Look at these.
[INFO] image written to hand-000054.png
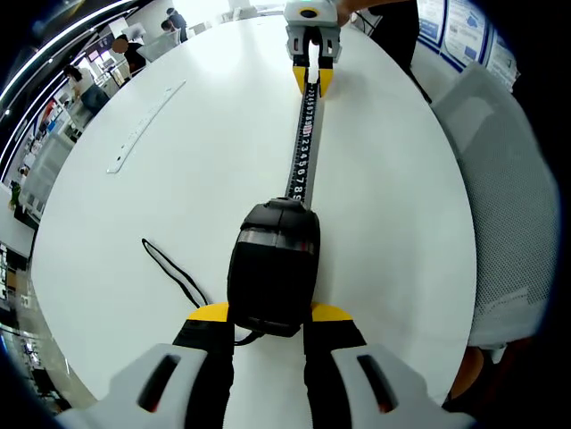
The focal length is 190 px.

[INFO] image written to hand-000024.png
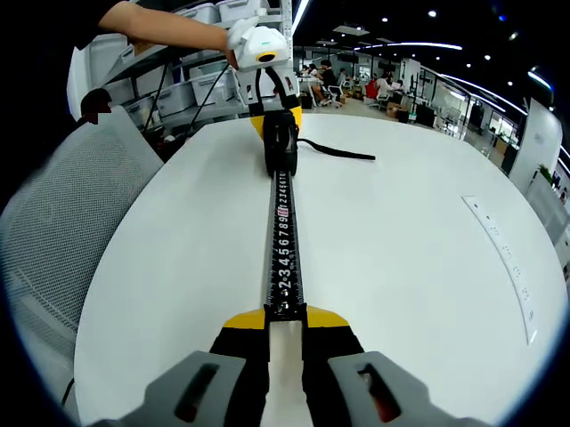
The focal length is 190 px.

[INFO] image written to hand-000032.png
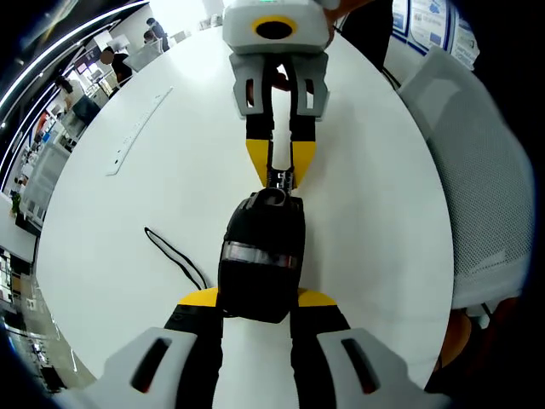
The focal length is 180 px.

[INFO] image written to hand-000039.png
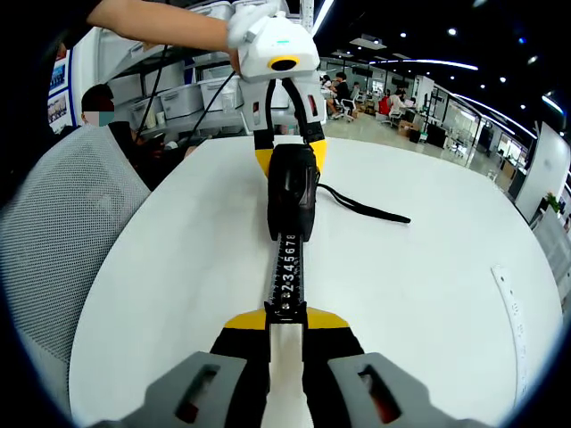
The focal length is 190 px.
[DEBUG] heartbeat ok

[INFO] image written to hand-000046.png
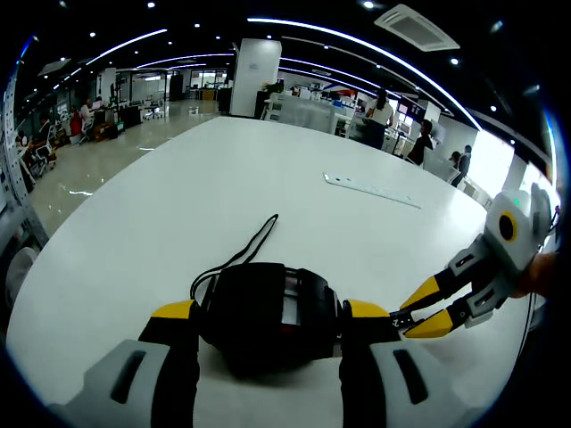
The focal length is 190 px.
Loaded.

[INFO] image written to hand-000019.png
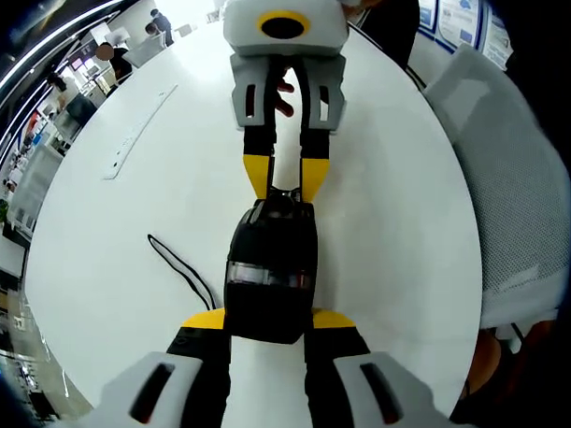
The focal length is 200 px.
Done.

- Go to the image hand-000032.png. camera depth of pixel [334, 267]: 0.157 meters
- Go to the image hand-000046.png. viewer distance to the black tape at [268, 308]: 0.078 meters
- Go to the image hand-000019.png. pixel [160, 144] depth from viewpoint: 0.265 meters
